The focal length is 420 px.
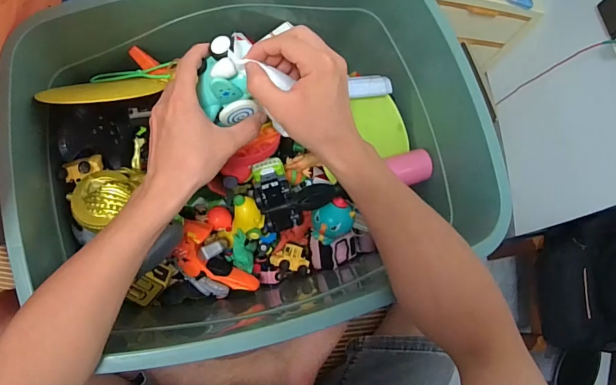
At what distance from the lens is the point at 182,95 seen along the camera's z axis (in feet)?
1.115

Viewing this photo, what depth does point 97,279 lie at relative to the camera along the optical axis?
0.290 metres

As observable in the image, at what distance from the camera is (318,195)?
0.507 metres

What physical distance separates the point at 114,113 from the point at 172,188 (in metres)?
0.189

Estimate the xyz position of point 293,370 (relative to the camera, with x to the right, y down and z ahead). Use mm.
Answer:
(-7, 255, 573)

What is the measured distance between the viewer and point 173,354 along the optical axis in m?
0.337

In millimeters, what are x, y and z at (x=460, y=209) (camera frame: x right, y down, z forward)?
(191, 25, 501)

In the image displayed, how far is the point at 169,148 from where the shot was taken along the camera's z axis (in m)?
0.332

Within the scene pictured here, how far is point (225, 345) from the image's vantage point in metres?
0.349

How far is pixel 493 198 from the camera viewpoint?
44.2cm

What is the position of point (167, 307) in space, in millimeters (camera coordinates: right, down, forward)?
(-187, 165, 551)

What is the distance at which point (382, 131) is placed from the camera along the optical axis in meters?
0.562

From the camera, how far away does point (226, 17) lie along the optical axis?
504 millimetres
